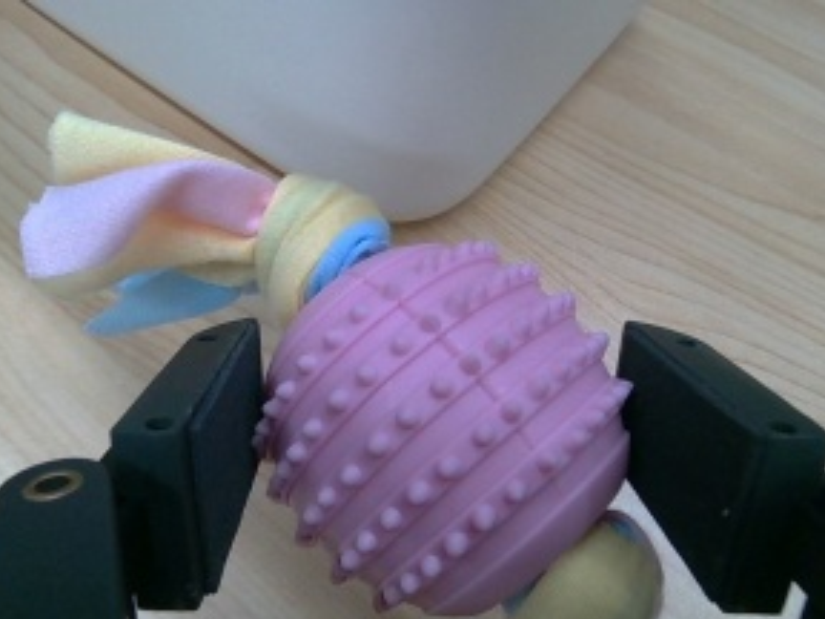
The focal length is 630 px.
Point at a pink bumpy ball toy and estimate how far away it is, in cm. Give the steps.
Pixel: (442, 437)
Edges: (322, 295), (561, 554)
Size in the image = √((561 − 322)² + (554 − 295)²) = 352 px
Actual size ≈ 4.8 cm
Depth = focal length × actual size / size in the image = 630 × 4.8 / 352 = 8.6 cm
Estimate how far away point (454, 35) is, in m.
0.14
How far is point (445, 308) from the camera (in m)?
0.08
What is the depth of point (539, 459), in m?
0.08
